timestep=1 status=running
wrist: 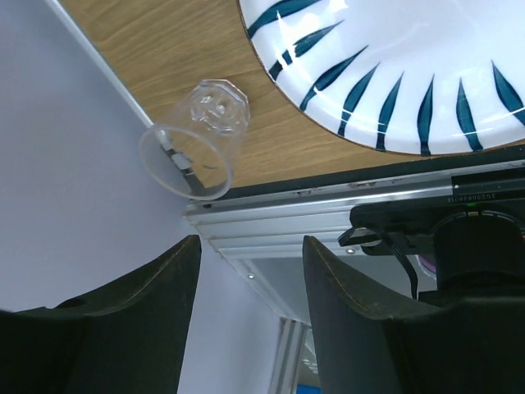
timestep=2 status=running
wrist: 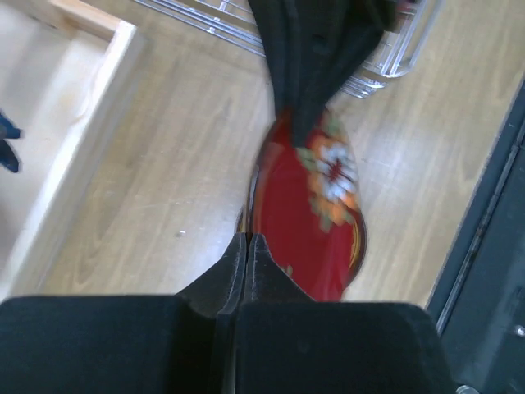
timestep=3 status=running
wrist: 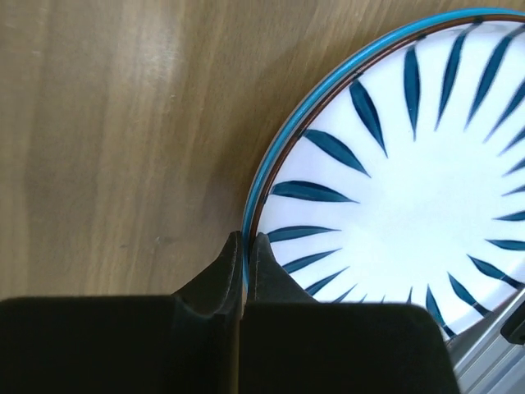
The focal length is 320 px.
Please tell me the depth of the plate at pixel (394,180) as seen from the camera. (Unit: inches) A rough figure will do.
7 inches
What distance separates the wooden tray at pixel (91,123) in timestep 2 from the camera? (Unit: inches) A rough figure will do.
14 inches
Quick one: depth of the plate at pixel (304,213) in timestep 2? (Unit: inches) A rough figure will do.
8 inches
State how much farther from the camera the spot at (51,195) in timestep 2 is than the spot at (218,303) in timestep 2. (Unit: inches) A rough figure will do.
11 inches
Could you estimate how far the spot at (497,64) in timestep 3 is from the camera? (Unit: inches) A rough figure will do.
6 inches
